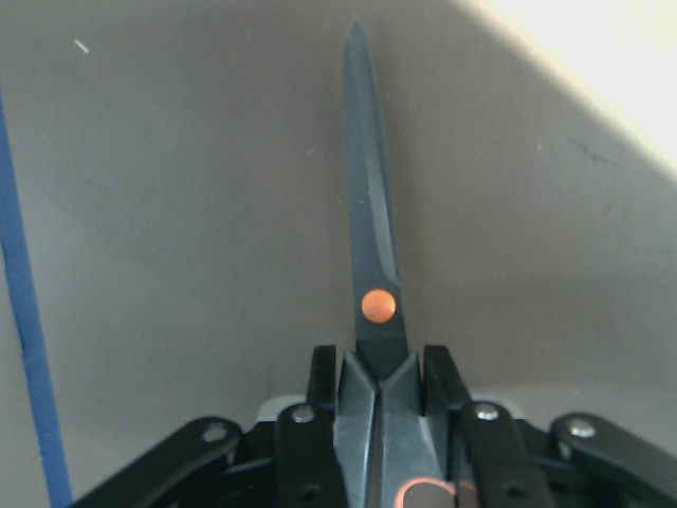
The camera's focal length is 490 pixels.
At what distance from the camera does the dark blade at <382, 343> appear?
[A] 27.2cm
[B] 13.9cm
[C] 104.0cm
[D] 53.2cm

[B]

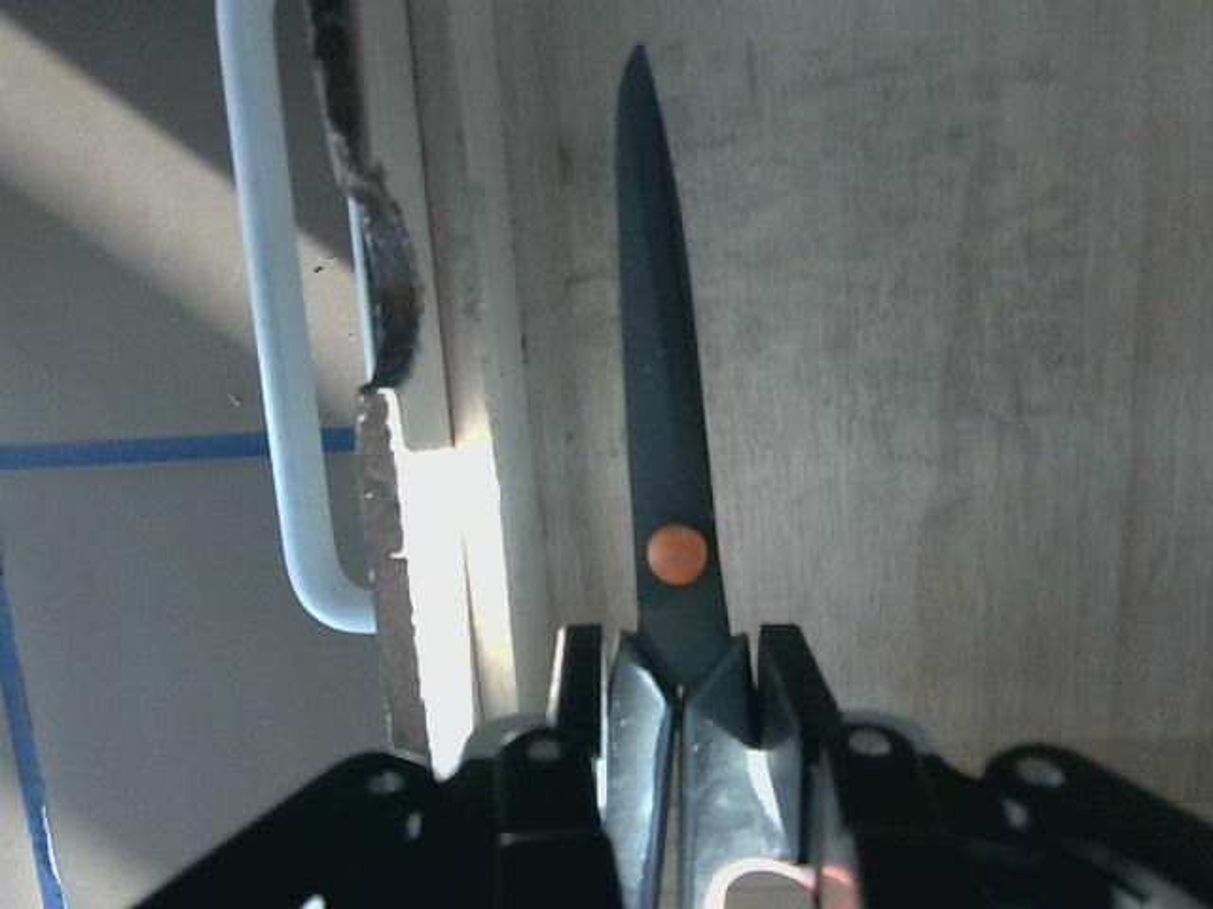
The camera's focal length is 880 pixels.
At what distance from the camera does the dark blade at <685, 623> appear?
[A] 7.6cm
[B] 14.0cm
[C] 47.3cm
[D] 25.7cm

[B]

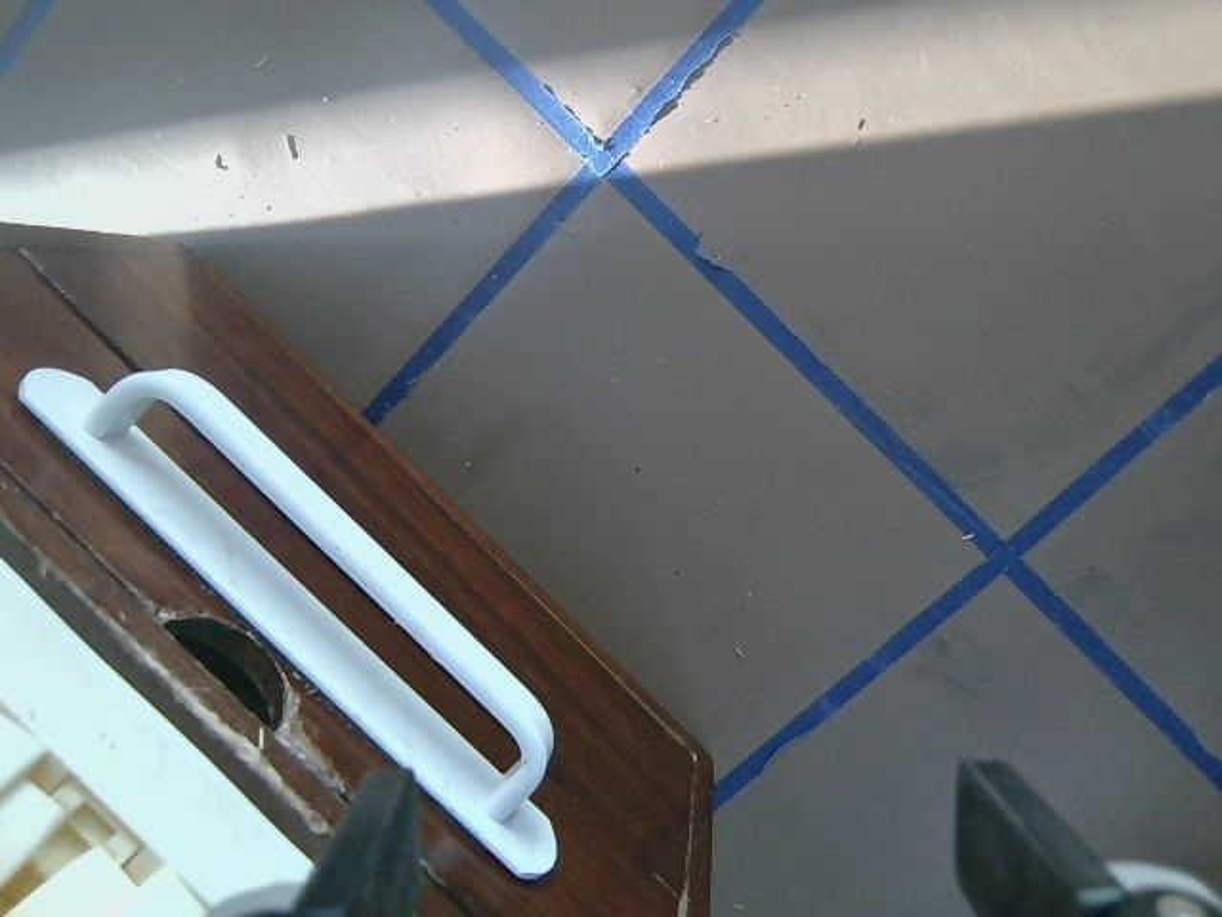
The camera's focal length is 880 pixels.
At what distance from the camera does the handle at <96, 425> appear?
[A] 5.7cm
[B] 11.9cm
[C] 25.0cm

[C]

